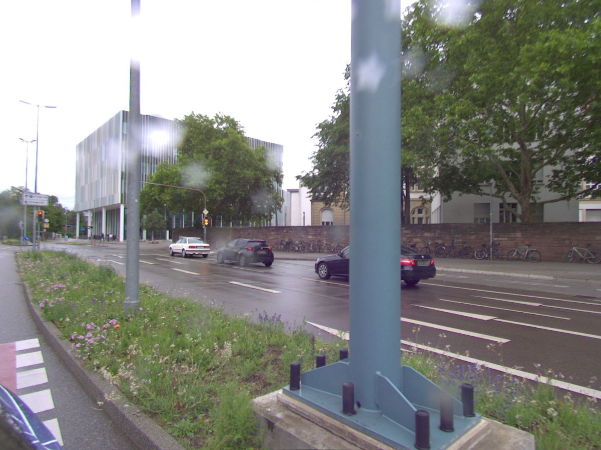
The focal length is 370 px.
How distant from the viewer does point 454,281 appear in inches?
589

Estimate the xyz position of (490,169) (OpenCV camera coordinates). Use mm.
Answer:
(12678, -3611, 24544)

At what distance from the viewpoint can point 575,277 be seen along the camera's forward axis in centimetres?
1387

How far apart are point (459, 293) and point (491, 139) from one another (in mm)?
9634

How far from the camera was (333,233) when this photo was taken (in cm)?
3028

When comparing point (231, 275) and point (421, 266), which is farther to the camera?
point (231, 275)

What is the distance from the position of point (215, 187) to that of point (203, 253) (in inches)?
547

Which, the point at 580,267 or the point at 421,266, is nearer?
the point at 421,266

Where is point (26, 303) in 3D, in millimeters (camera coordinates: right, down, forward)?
(-5398, 1511, 7641)

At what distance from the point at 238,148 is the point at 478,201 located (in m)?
24.4

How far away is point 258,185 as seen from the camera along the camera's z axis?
42.8m

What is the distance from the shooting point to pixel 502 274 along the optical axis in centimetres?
1595

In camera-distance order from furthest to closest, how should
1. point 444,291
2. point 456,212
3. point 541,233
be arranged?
point 456,212 > point 541,233 > point 444,291

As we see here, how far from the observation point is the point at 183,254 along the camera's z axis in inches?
1019

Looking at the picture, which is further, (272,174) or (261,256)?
(272,174)

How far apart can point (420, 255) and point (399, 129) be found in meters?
9.70

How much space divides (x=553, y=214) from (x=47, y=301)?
3401 cm

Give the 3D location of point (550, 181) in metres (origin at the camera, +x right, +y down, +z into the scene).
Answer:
(20.46, -3.46, 29.85)

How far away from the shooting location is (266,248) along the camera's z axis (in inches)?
780

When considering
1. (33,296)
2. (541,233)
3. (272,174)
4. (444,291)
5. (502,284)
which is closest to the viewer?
(33,296)

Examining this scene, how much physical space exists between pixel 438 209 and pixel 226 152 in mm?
22767

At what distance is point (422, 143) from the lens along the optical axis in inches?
781

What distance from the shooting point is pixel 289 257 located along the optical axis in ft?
92.1
